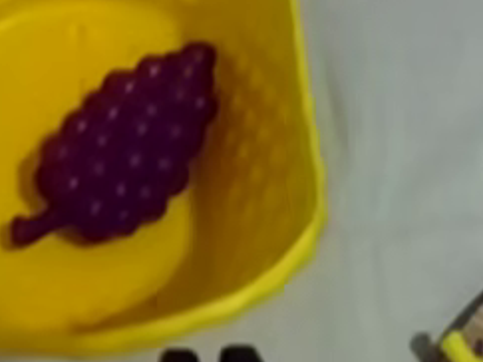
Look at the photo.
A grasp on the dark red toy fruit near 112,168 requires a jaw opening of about 0.063 m.
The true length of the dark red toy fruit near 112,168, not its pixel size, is 0.123 m.
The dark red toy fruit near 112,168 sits 0.366 m from the camera.
